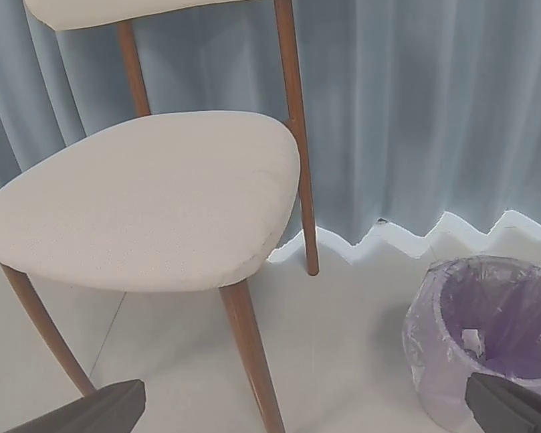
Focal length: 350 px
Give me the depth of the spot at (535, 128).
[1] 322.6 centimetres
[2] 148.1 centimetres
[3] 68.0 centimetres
3
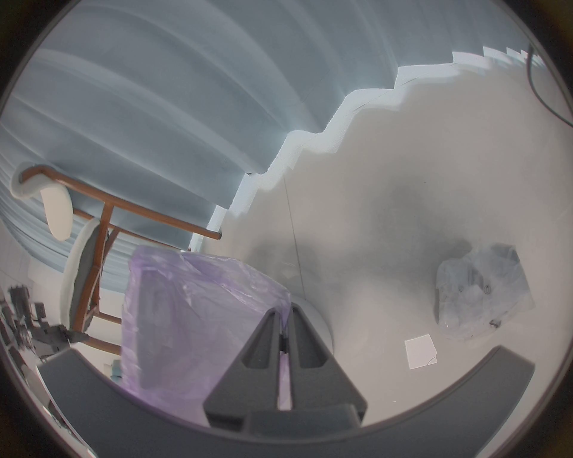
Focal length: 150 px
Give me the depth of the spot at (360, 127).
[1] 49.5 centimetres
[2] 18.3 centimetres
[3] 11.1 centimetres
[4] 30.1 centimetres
4
